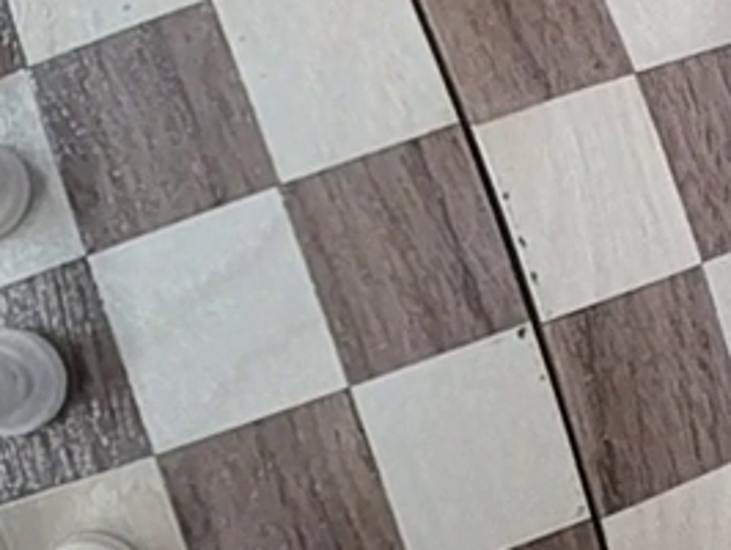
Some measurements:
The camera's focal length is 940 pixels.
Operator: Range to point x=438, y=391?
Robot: ~13.5 centimetres.
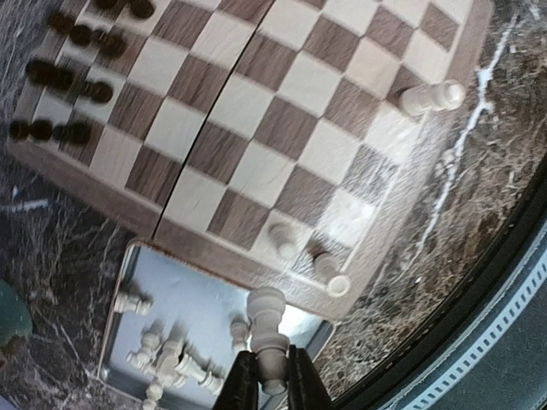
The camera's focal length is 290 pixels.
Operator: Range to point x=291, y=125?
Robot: ~16.5 centimetres.
